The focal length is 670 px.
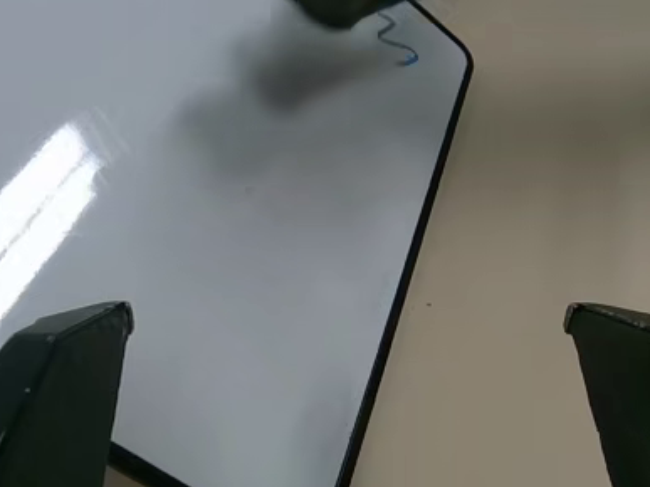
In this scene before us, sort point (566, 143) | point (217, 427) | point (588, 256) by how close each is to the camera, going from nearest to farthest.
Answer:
point (217, 427)
point (588, 256)
point (566, 143)

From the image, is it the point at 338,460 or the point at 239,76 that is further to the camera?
the point at 239,76

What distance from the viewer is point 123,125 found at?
8.36 inches

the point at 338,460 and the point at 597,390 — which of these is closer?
the point at 597,390

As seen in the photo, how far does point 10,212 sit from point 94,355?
10.7 centimetres

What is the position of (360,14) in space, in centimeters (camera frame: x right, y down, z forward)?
(1.1, -7.4, 21.6)

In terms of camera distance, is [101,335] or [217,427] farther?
[217,427]

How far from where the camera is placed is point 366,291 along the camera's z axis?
245 mm

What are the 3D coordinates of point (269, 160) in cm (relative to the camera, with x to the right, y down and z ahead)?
(-2.1, -3.0, 24.6)

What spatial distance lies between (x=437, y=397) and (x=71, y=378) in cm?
17.3

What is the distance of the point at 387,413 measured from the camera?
227 millimetres

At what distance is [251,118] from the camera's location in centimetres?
24.9

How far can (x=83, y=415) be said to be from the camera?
0.080 metres

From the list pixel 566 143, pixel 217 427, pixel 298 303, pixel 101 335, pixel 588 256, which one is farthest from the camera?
pixel 566 143

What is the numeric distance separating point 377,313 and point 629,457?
158mm

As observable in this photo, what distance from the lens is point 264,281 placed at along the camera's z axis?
220mm

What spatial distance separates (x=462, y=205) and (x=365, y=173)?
0.165ft

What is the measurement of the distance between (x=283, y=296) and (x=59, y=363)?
0.150 m

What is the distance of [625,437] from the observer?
8.8cm

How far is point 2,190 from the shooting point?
17.7 cm

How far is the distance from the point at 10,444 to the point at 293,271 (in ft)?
0.556

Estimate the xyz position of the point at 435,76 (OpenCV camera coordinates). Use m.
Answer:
(0.055, -0.084, 0.338)

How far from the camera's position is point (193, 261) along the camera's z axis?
0.206m
